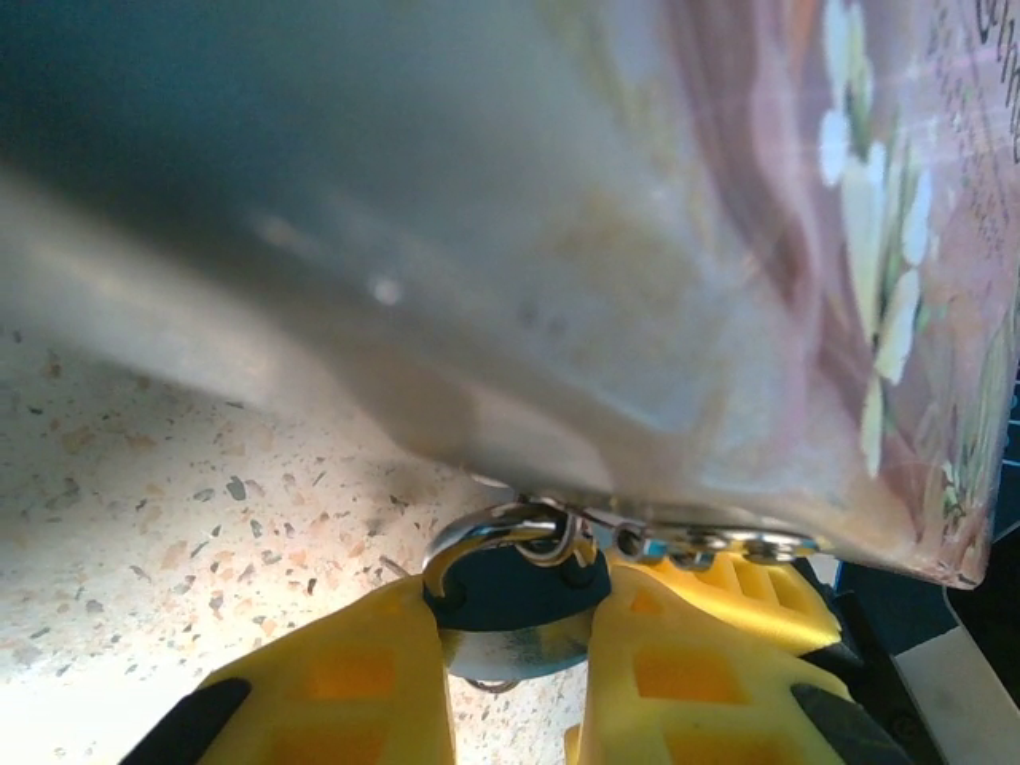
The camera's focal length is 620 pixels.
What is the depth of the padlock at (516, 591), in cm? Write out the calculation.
Physical size ≈ 2.4 cm
Edges: (438, 618), (604, 562)
Size in pixels = √((604 - 438)² + (618 - 562)²) = 175 px
Depth = focal length · physical size / size in pixels = 620 · 2.4 / 175 = 8.5 cm
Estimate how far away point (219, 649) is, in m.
0.117
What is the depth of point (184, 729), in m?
0.055
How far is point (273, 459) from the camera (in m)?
0.119
